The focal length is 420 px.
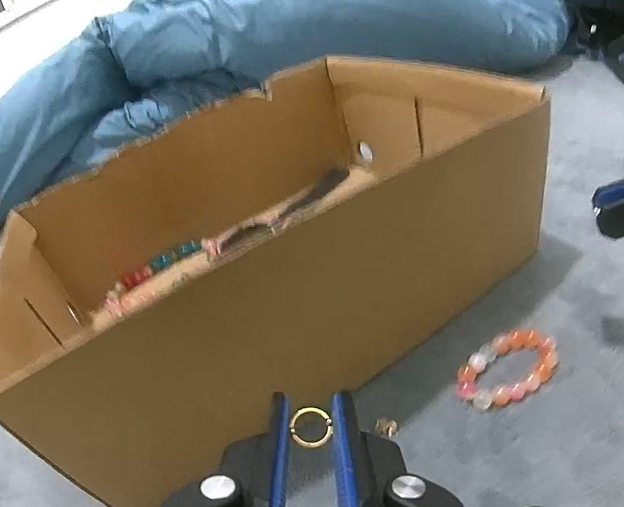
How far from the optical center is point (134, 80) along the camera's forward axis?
23.06 inches

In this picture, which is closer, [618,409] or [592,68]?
[618,409]

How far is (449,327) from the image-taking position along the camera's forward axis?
0.22m

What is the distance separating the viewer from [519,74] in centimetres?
52.9

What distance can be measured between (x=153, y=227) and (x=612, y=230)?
11.90 inches

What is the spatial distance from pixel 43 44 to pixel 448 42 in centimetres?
158.5

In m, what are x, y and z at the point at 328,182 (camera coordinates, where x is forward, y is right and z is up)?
(0.363, 0.014, 0.062)

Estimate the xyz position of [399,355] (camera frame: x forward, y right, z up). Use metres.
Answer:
(0.208, 0.045, -0.051)

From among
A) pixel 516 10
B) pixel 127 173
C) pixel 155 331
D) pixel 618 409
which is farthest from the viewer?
pixel 516 10

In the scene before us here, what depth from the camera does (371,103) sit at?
31.6 cm

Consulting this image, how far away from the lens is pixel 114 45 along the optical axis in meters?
0.54

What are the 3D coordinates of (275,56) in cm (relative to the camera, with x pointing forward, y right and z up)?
(48.3, -4.4, 24.6)

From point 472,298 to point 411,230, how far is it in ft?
0.28

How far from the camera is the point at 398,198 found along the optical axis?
0.15 m

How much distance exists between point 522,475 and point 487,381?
53 millimetres

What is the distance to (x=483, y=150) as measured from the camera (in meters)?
0.17

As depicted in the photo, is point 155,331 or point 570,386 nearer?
point 155,331

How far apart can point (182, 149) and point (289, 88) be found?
100 mm

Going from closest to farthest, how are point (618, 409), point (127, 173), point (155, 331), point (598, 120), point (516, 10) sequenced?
point (155, 331)
point (618, 409)
point (127, 173)
point (598, 120)
point (516, 10)

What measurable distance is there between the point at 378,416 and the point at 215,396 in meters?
0.08

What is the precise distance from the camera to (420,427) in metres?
0.18

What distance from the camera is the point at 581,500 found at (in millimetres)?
129

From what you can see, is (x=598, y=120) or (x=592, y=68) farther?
(x=592, y=68)
